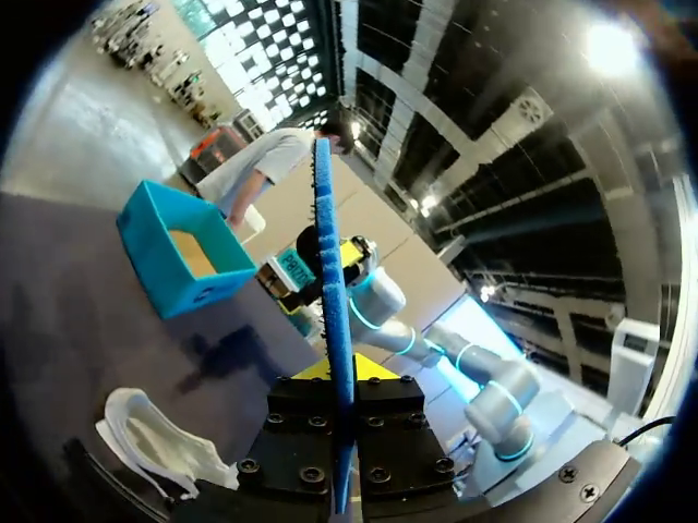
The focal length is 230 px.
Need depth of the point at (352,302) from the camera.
0.53 m.
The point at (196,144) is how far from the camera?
2.70 m.
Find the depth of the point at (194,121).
5.11 m.
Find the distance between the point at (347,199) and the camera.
2.52 m.
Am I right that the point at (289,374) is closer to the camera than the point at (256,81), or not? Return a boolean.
True
